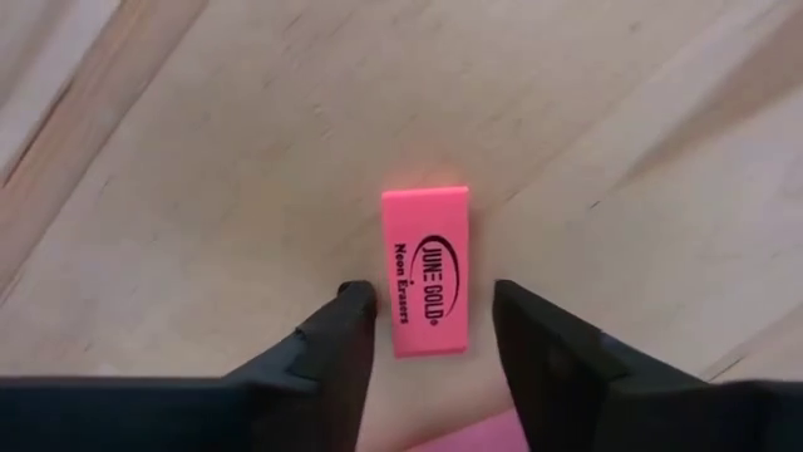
I'd like the distance from the camera to the small pink eraser at x=424, y=214. [cm] Format: JSON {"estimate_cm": 10}
width of the small pink eraser at x=424, y=214 (cm)? Format: JSON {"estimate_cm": 2}
